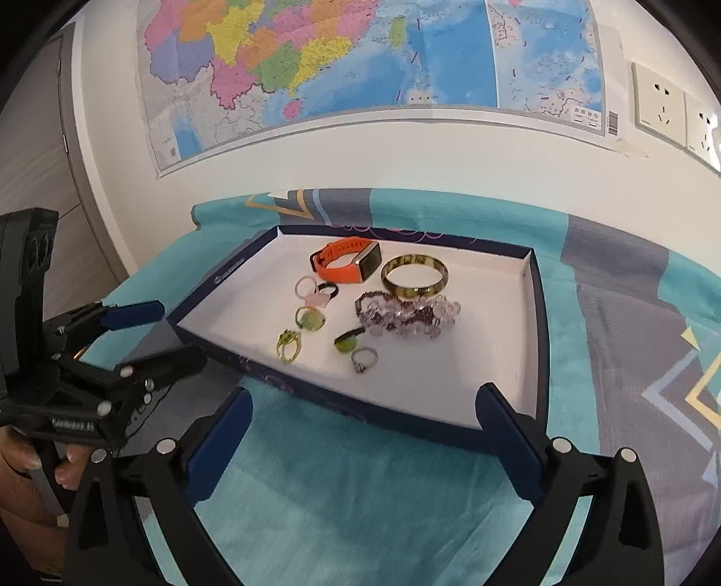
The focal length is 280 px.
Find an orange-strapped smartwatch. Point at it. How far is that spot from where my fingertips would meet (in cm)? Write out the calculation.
Where the fingertips would meet: at (365, 387), depth ≈ 12.9 cm
Orange-strapped smartwatch: at (366, 259), depth ≈ 25.0 cm
Forward = object depth - fingertip depth = 25.0 - 12.9 = 12.1 cm
Right of the fingertips ≈ 0.2 cm
Down from the fingertips ≈ -8.4 cm
Total distance = sqrt(forward^2 + right^2 + down^2) = sqrt(12.1^2 + 0.2^2 + (-8.4)^2) = 14.7 cm
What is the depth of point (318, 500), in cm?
12.1
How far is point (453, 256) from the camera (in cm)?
25.6
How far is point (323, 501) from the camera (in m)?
0.121
